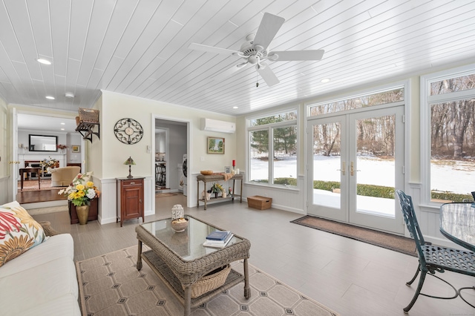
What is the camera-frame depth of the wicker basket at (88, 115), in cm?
379.5
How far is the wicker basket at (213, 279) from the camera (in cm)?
163.0
